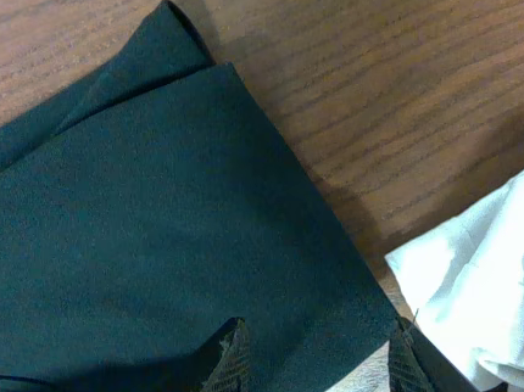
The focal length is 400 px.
How much more must the gripper move forward for its fingers to be level with the cloth near [137, 225] in centimeters?
6.6 cm.
Sideways adjustment for the cloth near [137, 225] in centimeters?
7.3 cm to the left.
